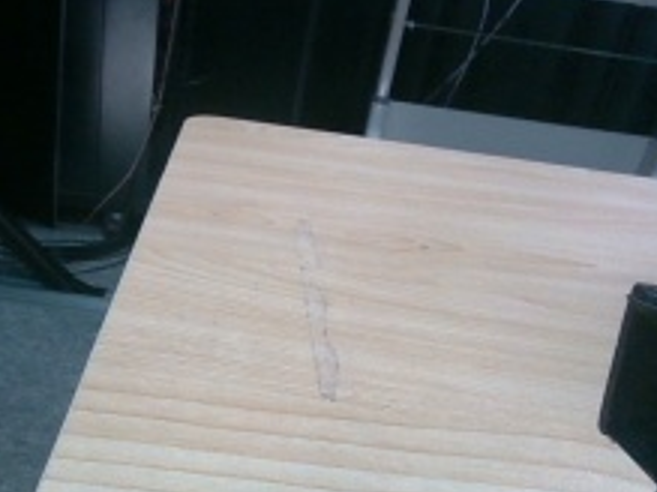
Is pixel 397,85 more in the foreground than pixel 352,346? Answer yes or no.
No.
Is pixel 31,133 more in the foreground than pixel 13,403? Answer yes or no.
No.
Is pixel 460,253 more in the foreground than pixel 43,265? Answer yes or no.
Yes.
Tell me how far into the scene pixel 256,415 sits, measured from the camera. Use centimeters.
20.4
